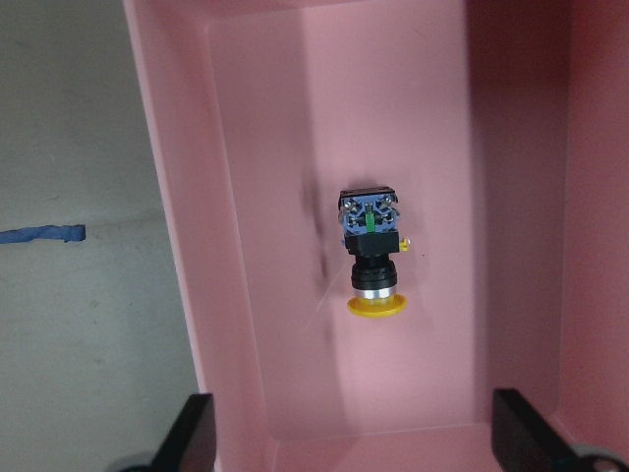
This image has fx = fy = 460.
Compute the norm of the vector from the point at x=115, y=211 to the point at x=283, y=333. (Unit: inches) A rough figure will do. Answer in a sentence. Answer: Measured in 3D, the distance from the point at x=115, y=211 to the point at x=283, y=333 is 6 in.
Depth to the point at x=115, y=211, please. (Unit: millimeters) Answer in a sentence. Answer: The z-distance from the camera to the point at x=115, y=211 is 306 mm.
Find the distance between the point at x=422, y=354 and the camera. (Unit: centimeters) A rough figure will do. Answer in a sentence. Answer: The estimated depth of the point at x=422, y=354 from the camera is 33 cm.
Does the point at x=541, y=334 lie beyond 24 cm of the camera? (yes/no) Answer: yes
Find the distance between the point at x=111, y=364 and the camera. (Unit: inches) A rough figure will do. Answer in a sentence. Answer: The point at x=111, y=364 appears at a camera distance of 13 in.
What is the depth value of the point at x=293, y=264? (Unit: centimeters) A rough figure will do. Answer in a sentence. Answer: Relative to the camera, the point at x=293, y=264 sits at a depth of 31 cm.
